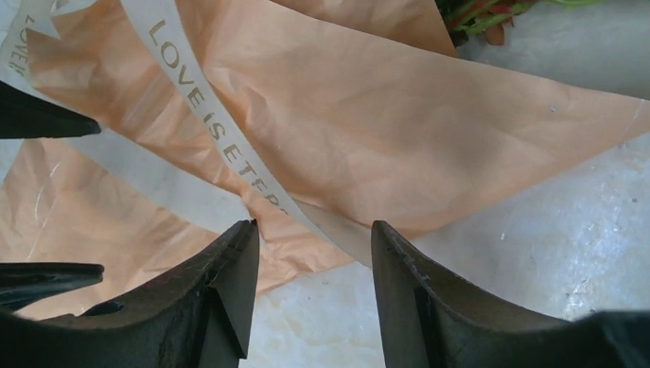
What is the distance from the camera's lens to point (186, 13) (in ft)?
0.586

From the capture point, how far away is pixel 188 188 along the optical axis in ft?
0.701

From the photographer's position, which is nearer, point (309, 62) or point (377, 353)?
point (309, 62)

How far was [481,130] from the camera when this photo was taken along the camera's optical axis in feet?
0.502

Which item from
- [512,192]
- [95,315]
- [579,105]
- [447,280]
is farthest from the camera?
[512,192]

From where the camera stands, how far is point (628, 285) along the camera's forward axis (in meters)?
0.192

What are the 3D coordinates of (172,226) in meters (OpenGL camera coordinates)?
(-0.084, -0.023, -0.224)

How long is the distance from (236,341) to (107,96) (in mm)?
193

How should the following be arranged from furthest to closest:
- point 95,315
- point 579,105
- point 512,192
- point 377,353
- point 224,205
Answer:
point 377,353 > point 224,205 > point 512,192 > point 579,105 > point 95,315

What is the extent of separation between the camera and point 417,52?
0.138m

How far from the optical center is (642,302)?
0.625 feet

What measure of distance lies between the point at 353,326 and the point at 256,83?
0.156m

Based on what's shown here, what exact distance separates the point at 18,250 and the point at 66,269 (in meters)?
0.134

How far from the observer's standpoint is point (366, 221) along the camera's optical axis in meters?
0.195

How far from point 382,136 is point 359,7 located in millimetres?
52

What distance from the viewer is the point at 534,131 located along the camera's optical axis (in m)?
0.148

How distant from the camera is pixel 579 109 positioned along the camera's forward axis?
0.456 feet

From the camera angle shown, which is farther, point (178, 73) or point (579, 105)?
point (178, 73)

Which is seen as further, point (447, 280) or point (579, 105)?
point (579, 105)

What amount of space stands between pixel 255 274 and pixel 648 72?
0.192 metres

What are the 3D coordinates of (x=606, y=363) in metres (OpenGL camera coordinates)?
(0.023, -0.015, -0.033)

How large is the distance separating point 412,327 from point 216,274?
45 millimetres

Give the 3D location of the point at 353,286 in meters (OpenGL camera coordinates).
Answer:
(0.017, -0.061, -0.246)
